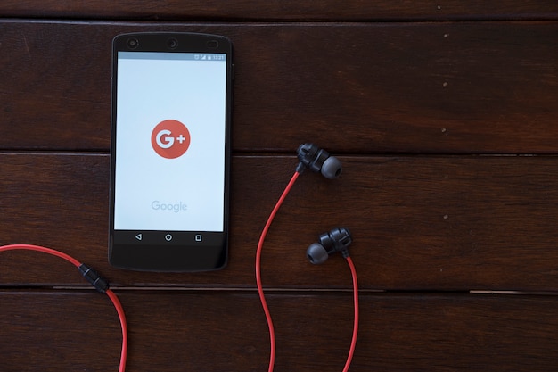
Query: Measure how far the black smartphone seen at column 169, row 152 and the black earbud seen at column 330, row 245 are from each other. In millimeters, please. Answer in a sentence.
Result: A string stretched from the black smartphone seen at column 169, row 152 to the black earbud seen at column 330, row 245 would measure 107 millimetres.
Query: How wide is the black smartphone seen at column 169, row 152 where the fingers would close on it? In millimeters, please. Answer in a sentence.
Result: To fit around the black smartphone seen at column 169, row 152, the fingers should spread 68 millimetres.
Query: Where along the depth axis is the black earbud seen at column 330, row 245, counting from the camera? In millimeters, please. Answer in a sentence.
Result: In this image, the depth of the black earbud seen at column 330, row 245 is roughly 460 millimetres.
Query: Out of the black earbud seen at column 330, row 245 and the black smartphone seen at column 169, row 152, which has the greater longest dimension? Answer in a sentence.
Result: Comparing the black earbud seen at column 330, row 245 and the black smartphone seen at column 169, row 152, the one that measures more along its longest axis is the black smartphone.
